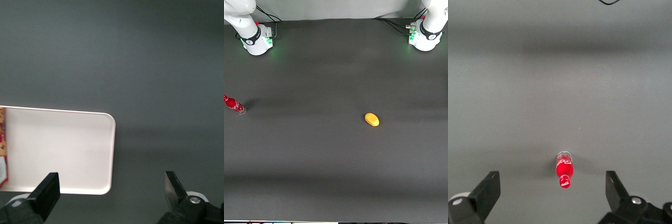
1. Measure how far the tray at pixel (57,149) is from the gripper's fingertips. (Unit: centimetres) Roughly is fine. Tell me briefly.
About 42 cm from the tray at pixel (57,149).
